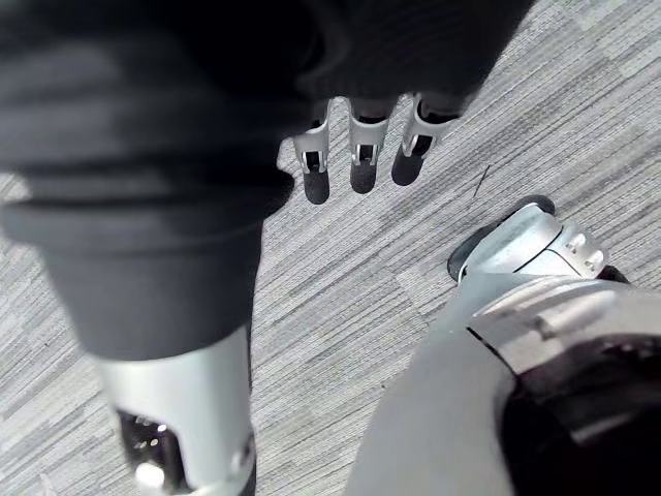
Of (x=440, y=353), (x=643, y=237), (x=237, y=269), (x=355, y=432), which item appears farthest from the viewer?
(x=355, y=432)

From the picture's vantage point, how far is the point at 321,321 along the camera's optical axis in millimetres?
605

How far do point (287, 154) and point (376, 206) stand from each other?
0.210 meters

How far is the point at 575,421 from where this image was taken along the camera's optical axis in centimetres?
9.3

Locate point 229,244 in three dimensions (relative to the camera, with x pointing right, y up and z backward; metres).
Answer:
(-0.017, 0.003, -0.057)

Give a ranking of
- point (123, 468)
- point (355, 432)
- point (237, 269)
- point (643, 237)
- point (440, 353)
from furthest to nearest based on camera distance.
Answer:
point (123, 468)
point (355, 432)
point (643, 237)
point (440, 353)
point (237, 269)

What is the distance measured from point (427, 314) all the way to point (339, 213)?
0.803ft

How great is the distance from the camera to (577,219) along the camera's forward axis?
0.481m

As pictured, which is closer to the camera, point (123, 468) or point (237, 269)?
point (237, 269)

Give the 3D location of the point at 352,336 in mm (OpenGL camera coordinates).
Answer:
(57, -146, -587)

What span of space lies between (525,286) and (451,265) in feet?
1.167

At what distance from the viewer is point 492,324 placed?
0.515ft

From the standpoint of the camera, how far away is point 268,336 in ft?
2.097

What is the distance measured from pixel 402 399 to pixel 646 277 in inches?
21.54

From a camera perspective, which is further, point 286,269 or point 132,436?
point 286,269

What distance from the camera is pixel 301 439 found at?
2.047 ft

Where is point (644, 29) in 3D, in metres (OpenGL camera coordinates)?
(0.499, 0.356, -0.453)

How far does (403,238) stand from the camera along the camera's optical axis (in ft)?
1.828

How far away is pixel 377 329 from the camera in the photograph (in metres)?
0.573

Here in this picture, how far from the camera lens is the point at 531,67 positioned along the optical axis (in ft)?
1.636

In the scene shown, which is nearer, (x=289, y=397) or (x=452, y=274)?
(x=452, y=274)

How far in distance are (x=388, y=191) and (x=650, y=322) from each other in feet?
1.547
